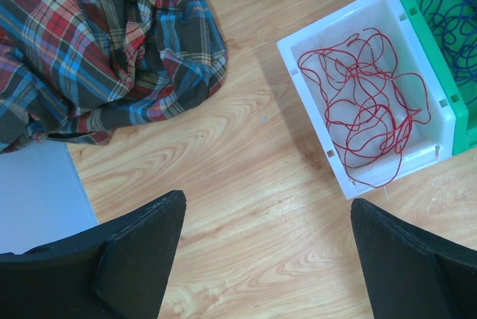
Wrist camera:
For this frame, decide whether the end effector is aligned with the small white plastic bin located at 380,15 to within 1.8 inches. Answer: No
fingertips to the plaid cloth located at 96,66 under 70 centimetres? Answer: Yes
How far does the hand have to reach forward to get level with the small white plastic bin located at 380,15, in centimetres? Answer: 22 centimetres
